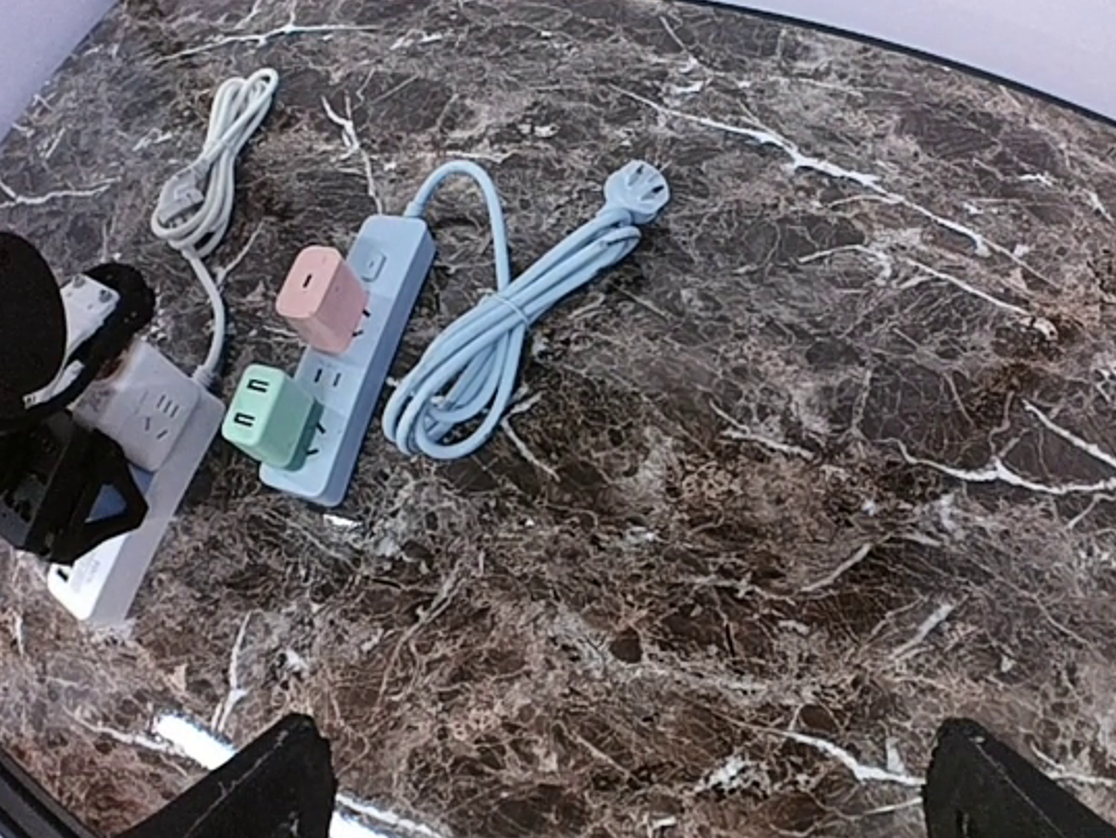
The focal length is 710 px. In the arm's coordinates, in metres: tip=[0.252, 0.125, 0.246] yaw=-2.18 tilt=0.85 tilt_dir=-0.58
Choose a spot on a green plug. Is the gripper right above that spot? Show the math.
Green plug: at (268, 426)
Where the gripper would land: (651, 718)
Error right in the picture ≈ -0.179 m
Error up in the picture ≈ 0.124 m
Picture right, in the arm's axes = (cos(yaw), sin(yaw)) = (cos(-2.18), sin(-2.18)) = (-0.572, -0.820)
Picture up, in the arm's axes = (-sin(yaw), cos(yaw)) = (0.820, -0.572)
Move = error right × picture right + error up × picture up = -0.179 × (-0.572, -0.820) + 0.124 × (0.820, -0.572) = (0.204, 0.076) m
New position = tip + move = (0.252, 0.125) + (0.204, 0.076) = (0.456, 0.201) m
Length of the move = √(0.204² + 0.076²) = 0.218 m
Lined up (within 0.02 m)? 0.218 ≥ 0.02, so no
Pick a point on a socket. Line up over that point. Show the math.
Socket: at (393, 252)
Where the gripper would land: (651, 718)
Error right in the picture ≈ -0.147 m
Error up in the picture ≈ 0.247 m
Picture right, in the arm's axes = (cos(yaw), sin(yaw)) = (cos(-2.18), sin(-2.18)) = (-0.572, -0.820)
Picture up, in the arm's axes = (-sin(yaw), cos(yaw)) = (0.820, -0.572)
Move = error right × picture right + error up × picture up = -0.147 × (-0.572, -0.820) + 0.247 × (0.820, -0.572) = (0.287, -0.021) m
New position = tip + move = (0.252, 0.125) + (0.287, -0.021) = (0.539, 0.104) m
Length of the move = √(0.287² + (-0.021)²) = 0.288 m
Lined up before the move (within 0.02 m)? 0.288 ≥ 0.02, so no
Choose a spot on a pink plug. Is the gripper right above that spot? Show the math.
Pink plug: at (324, 301)
Where the gripper would land: (651, 718)
Error right in the picture ≈ -0.162 m
Error up in the picture ≈ 0.190 m
Picture right, in the arm's axes = (cos(yaw), sin(yaw)) = (cos(-2.18), sin(-2.18)) = (-0.572, -0.820)
Picture up, in the arm's axes = (-sin(yaw), cos(yaw)) = (0.820, -0.572)
Move = error right × picture right + error up × picture up = -0.162 × (-0.572, -0.820) + 0.190 × (0.820, -0.572) = (0.248, 0.024) m
New position = tip + move = (0.252, 0.125) + (0.248, 0.024) = (0.500, 0.149) m
Length of the move = √(0.248² + 0.024²) = 0.249 m
Lined up (within 0.02 m)? 0.249 ≥ 0.02, so no
